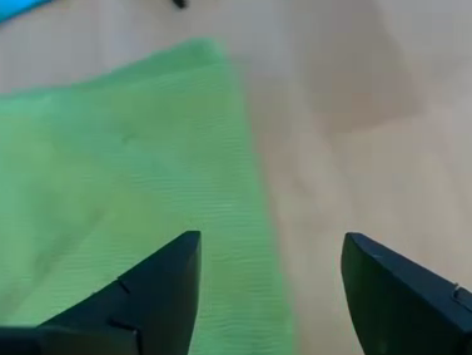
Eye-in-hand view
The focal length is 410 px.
I need to move sideways to line up with the green towel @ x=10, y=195, and the move is 11.6 cm to the left.
For the fingertips to be even with the green towel, the arm must advance 7.8 cm.
